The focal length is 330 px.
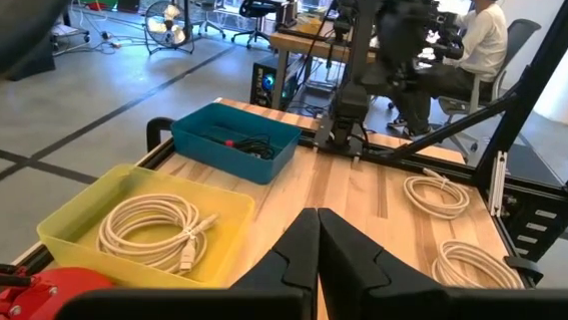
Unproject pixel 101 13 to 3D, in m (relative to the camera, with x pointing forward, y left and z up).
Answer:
(4.925, 2.735, 2.193)

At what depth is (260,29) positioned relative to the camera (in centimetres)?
470.6

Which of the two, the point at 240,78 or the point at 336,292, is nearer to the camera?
the point at 336,292

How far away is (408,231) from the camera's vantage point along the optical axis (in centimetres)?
62.0

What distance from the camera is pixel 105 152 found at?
2.15m

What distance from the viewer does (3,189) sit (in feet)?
5.73

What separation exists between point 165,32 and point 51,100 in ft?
6.00

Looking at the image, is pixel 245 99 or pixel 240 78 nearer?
pixel 245 99

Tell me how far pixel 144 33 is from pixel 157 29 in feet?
1.57

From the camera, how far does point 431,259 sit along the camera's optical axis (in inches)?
22.15

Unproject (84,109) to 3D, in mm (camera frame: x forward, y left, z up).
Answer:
(2599, 1587, 397)

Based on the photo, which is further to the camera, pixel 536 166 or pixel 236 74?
pixel 236 74

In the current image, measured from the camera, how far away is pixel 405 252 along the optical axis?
0.57 meters

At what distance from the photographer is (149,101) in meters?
2.88

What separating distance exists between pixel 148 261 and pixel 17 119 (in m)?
2.61

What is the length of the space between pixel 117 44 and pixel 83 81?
3.728 ft

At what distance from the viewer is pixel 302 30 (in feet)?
6.81
